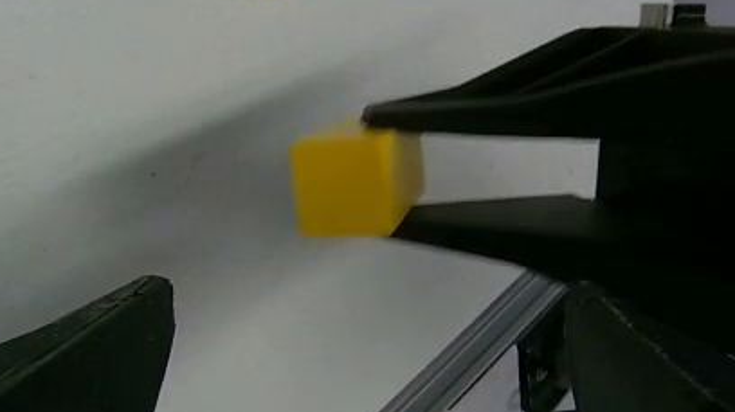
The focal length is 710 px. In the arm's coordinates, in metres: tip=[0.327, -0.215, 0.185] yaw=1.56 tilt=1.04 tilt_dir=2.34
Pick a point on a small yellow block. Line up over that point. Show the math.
Small yellow block: at (357, 177)
Spot straight below the gripper: (18, 193)
Gap right in the picture ≈ 0.024 m
Gap up in the picture ≈ 0.020 m
Picture right, in the arm's axes = (cos(yaw), sin(yaw)) = (cos(1.56), sin(1.56)) = (0.011, 1.000)
Picture up, in the arm's axes = (-sin(yaw), cos(yaw)) = (-1.000, 0.011)
Move = gap right · picture right + gap up · picture up = 0.024 · (0.011, 1.000) + 0.020 · (-1.000, 0.011) = (-0.020, 0.024) m
Target = tip + move = (0.327, -0.215) + (-0.020, 0.024) = (0.307, -0.191) m
Distance to move = √((-0.020)² + 0.024²) = 0.031 m
Lined up before the move (within 0.02 m)? 0.031 ≥ 0.02, so no
